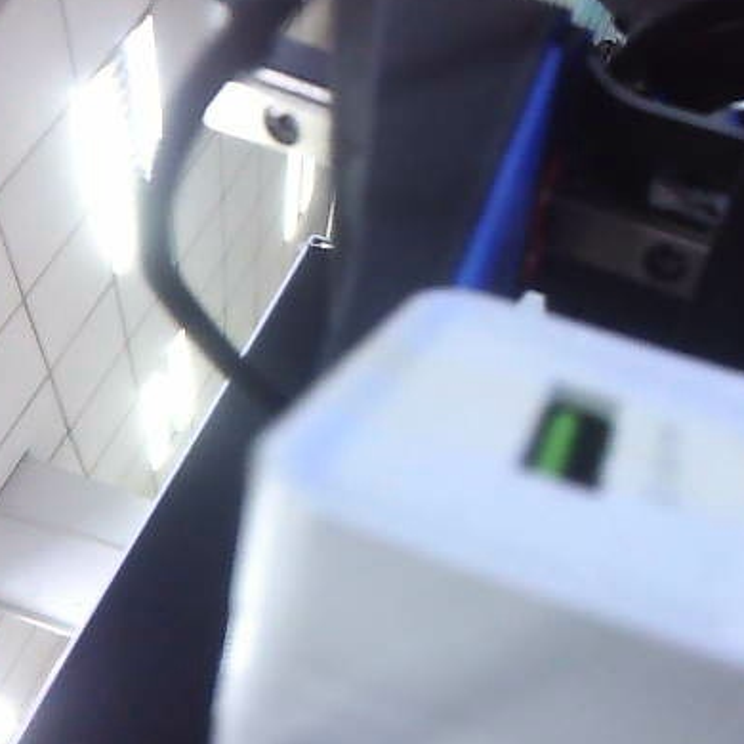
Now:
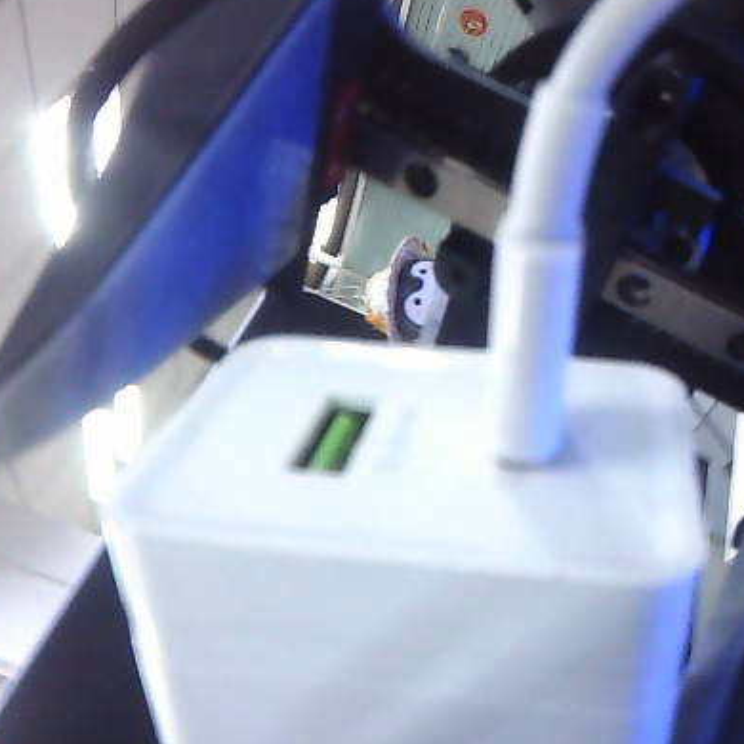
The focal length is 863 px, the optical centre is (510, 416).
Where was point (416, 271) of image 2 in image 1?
hidden
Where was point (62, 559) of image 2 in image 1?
[122, 527]
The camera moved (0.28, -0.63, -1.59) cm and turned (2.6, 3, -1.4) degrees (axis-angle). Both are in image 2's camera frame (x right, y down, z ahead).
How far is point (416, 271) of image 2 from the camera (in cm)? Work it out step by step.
In image 1: hidden, so can't triangulate
Estimated depth ≈ 50.4 cm
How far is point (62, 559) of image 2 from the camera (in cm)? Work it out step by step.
In image 1: (122, 527)
Lens distortion: small
Corrected for the turn = (122, 527) rotated by (-2.6, -3, 1.4) degrees = (60, 560)
Disparity in x = 60 - 62 = -2 px, too small to triangulate
Estimated depth ≈ 321.6 cm
